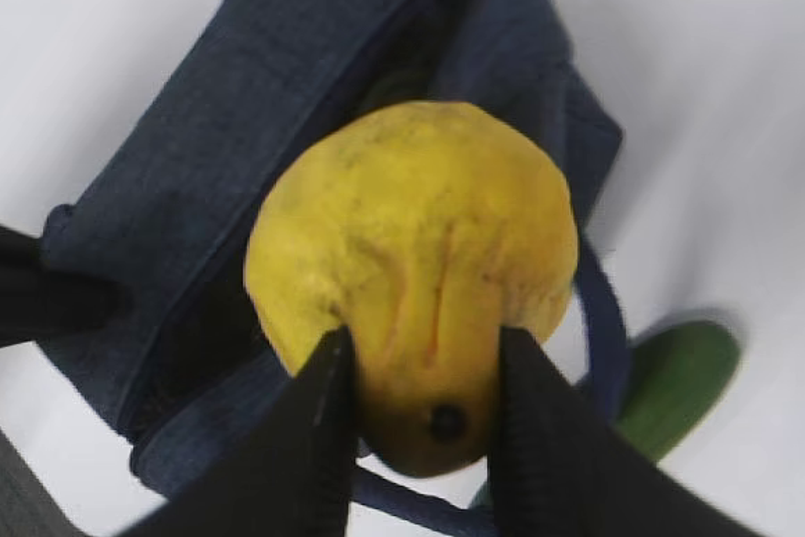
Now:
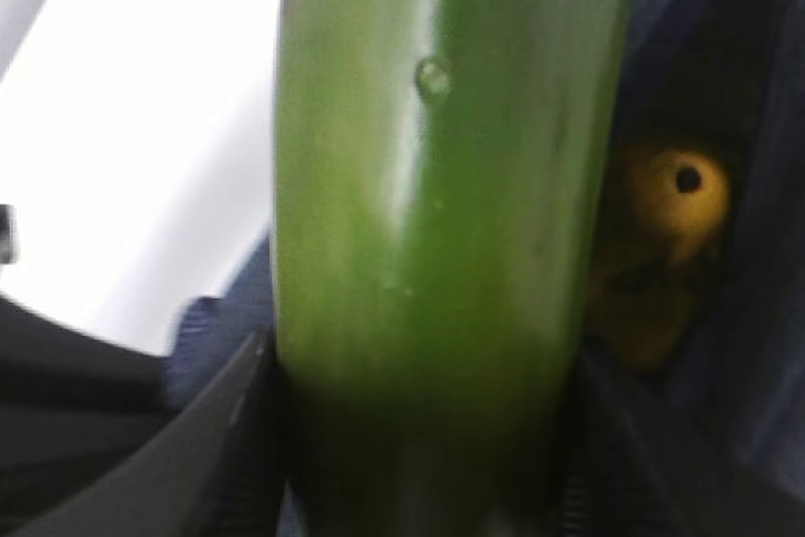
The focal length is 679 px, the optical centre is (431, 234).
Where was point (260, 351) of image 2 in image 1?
on the gripper
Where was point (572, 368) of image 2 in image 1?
on the gripper
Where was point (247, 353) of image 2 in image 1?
on the gripper
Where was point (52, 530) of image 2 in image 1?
on the gripper
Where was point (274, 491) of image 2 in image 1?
on the gripper
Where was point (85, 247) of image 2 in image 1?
[0, 169]
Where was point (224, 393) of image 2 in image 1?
on the gripper
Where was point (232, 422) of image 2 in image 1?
on the gripper
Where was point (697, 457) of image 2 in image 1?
on the gripper
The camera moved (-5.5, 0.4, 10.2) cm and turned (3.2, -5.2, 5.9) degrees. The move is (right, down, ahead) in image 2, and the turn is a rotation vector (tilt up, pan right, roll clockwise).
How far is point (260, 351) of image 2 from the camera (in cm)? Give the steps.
In image 1: it moves with the camera, so can't triangulate
Depth by eye ≈ 10.5 cm
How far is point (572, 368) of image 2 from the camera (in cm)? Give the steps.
In image 1: it moves with the camera, so can't triangulate
Depth by eye ≈ 10.3 cm
